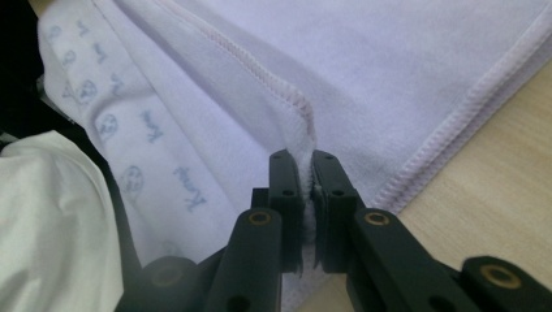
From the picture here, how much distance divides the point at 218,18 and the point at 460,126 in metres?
0.180

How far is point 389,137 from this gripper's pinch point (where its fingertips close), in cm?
4.0

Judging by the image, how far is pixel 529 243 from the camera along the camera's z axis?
108mm

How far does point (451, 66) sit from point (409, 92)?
0.019m

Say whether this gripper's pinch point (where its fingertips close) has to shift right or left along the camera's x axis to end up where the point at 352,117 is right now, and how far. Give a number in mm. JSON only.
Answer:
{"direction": "right", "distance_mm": 26}

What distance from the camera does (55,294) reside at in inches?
7.55

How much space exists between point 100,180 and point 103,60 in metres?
0.103

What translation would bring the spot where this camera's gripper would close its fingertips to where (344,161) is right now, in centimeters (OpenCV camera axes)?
(2.1, -0.4, 1.0)

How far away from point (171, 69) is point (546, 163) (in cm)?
19.5

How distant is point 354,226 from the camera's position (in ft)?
0.225

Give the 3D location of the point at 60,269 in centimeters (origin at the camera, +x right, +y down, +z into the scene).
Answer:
(-15.3, 8.2, 20.0)

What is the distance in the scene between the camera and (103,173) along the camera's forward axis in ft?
0.835

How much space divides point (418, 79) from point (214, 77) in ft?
0.345

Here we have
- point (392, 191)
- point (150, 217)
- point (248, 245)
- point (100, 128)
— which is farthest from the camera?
point (100, 128)

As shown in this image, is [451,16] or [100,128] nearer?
[451,16]

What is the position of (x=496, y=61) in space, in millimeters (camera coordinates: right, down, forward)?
(86, -37, 109)

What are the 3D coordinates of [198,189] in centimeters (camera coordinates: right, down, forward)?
(-3.9, 1.7, 14.5)

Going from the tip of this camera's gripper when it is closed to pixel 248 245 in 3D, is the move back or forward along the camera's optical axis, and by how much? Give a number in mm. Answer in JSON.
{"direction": "back", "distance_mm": 52}

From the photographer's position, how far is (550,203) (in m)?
0.110

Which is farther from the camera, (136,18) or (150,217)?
(136,18)

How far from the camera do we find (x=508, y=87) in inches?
4.14

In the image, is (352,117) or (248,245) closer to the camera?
(248,245)

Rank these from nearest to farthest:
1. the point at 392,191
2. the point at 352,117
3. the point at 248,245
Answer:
the point at 248,245 < the point at 392,191 < the point at 352,117

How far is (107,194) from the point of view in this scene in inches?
9.25

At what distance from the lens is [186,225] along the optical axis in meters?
0.138

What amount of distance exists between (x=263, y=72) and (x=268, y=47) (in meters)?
0.042

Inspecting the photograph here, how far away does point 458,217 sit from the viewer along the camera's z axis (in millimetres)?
111
